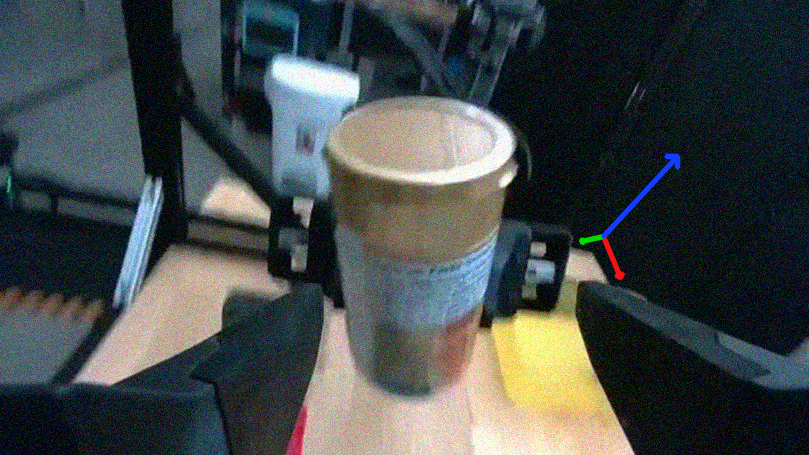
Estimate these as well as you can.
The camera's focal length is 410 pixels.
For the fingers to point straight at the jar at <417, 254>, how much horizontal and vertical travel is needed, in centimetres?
left by 0.7 cm and up by 0.3 cm
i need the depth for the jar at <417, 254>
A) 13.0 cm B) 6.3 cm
A) 13.0 cm
